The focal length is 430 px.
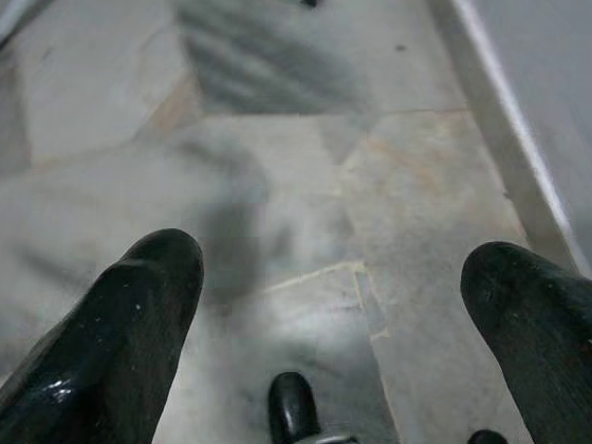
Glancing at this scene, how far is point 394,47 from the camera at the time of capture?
831mm

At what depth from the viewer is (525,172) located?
0.716 metres

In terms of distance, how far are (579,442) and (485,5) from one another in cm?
83.2

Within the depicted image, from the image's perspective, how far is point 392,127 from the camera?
0.790m

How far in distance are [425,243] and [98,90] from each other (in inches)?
25.54

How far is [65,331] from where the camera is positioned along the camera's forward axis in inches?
2.45

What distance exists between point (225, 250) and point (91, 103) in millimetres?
376

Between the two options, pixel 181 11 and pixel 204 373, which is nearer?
pixel 204 373

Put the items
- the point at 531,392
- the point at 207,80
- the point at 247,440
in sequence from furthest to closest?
the point at 207,80
the point at 247,440
the point at 531,392

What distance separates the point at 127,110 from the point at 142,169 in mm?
125

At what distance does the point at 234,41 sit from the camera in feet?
2.693

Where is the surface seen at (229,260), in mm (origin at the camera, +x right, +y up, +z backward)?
(-106, -62, -695)

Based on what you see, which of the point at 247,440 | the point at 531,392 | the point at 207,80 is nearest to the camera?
the point at 531,392

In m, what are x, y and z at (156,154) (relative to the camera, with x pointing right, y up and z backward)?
(-0.241, 0.117, -0.744)

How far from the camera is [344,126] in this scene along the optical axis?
785 mm

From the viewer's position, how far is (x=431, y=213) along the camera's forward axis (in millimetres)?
744

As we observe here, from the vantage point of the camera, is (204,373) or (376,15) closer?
(204,373)

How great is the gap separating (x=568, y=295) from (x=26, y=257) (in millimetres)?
762

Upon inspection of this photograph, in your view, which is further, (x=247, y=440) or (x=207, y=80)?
(x=207, y=80)

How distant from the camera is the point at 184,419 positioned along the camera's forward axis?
619 mm

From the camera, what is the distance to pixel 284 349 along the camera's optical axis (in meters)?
0.659

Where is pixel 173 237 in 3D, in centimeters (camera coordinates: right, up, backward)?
(-2.7, -0.3, -9.5)

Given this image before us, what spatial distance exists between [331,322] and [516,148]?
0.433 meters
